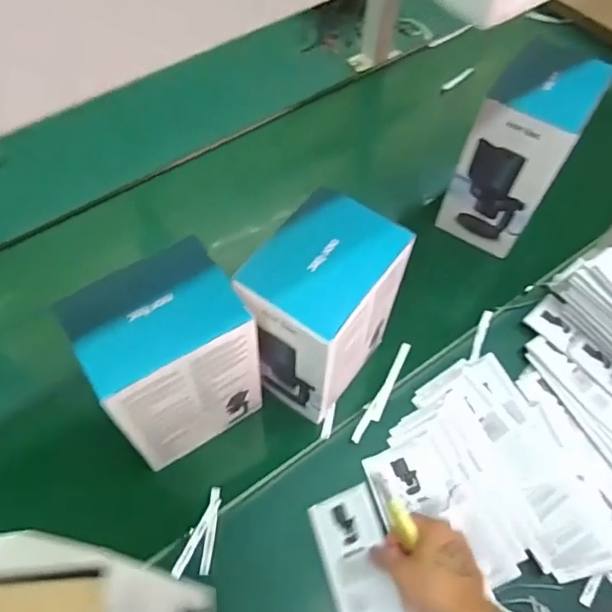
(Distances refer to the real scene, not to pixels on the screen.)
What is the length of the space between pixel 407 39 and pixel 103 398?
944 millimetres

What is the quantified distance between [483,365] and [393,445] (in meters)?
0.149

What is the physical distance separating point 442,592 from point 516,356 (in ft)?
1.156

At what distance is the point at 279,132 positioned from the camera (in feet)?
4.011

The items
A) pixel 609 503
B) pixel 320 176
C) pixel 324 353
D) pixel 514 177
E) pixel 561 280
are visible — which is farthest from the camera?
pixel 320 176

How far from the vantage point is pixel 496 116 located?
657mm

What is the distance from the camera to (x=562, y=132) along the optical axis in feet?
2.079

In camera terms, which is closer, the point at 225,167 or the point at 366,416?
the point at 366,416

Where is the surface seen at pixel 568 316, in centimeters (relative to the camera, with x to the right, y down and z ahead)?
(36.0, 1.5, 74.6)

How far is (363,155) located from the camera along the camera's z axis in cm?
131.5

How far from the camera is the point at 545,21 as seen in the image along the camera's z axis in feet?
3.785

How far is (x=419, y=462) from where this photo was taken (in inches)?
24.79

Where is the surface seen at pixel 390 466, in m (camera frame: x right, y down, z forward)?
(0.100, 0.191, 0.637)

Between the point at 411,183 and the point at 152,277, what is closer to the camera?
the point at 152,277

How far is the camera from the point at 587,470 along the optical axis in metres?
0.615

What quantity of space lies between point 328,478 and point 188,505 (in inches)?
9.34

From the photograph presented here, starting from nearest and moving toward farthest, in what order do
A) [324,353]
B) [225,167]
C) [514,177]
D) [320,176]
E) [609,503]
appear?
1. [324,353]
2. [609,503]
3. [514,177]
4. [225,167]
5. [320,176]

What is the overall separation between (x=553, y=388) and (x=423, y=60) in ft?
2.883

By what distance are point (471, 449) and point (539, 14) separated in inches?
38.16

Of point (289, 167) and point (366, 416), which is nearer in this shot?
point (366, 416)

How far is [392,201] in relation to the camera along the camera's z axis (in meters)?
1.427

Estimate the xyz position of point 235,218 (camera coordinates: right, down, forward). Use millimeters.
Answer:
(-164, -202, 1262)

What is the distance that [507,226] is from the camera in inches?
30.14
